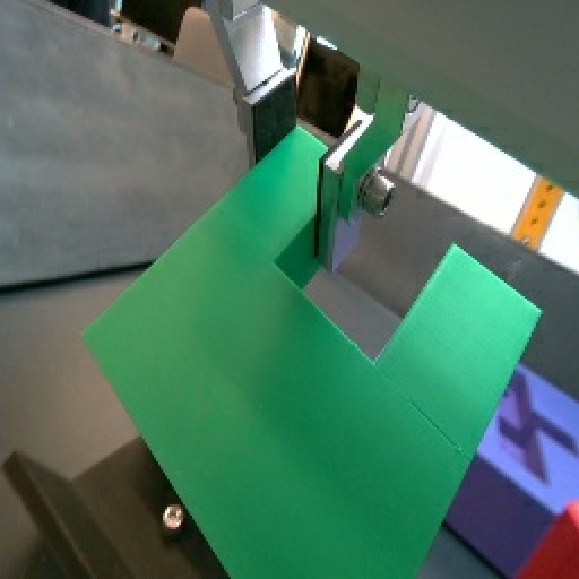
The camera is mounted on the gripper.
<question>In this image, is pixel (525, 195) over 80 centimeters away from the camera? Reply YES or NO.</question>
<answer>NO</answer>
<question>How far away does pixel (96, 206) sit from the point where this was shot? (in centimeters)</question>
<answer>33.2</answer>
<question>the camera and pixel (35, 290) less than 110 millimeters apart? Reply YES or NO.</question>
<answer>NO</answer>
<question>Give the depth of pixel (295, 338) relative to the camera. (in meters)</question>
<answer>0.106</answer>
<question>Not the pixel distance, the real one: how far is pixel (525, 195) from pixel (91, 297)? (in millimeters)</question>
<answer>600</answer>
